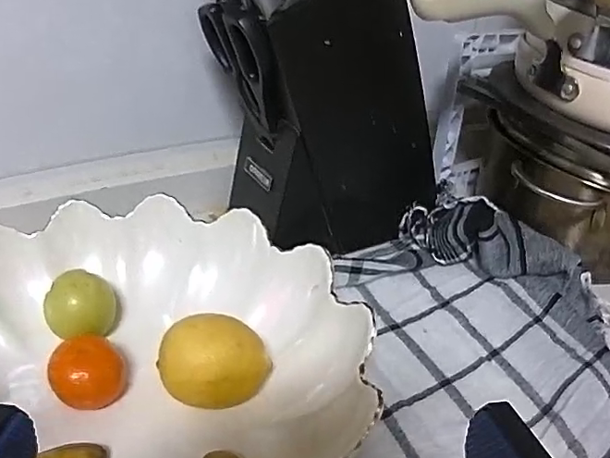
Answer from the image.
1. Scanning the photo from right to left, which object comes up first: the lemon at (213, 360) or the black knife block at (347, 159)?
The black knife block.
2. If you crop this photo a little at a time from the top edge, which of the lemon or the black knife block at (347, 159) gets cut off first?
The black knife block.
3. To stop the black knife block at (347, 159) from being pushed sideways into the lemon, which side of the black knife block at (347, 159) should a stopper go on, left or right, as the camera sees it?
Left.
